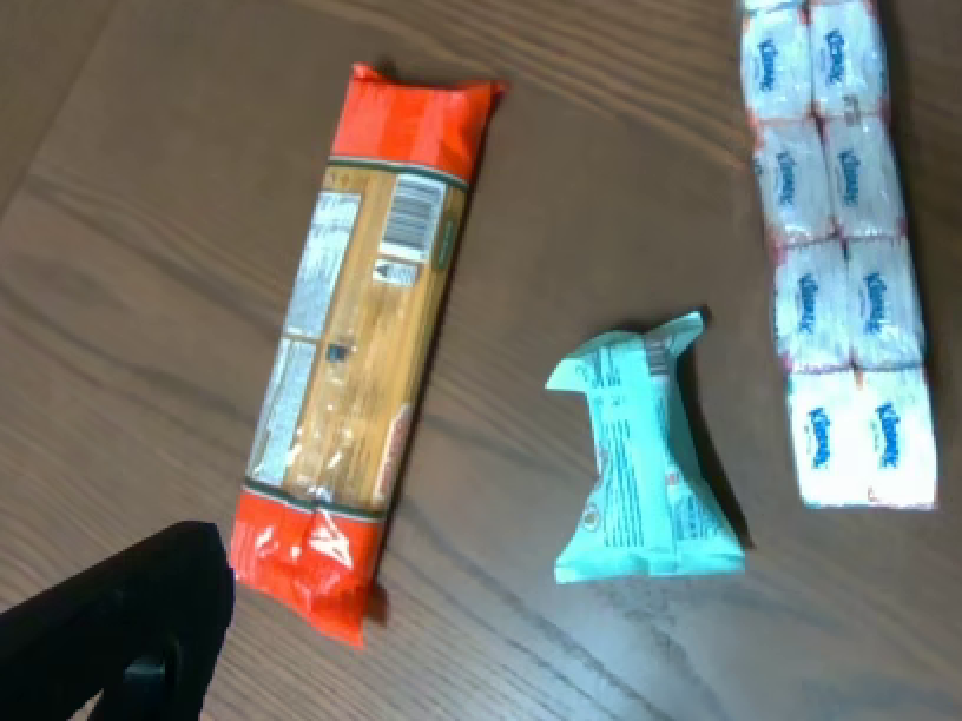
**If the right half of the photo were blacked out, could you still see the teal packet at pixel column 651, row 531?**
No.

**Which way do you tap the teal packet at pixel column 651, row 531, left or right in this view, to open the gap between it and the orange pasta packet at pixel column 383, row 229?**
Right.

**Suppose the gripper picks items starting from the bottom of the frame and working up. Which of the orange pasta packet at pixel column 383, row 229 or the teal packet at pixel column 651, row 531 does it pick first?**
The teal packet.

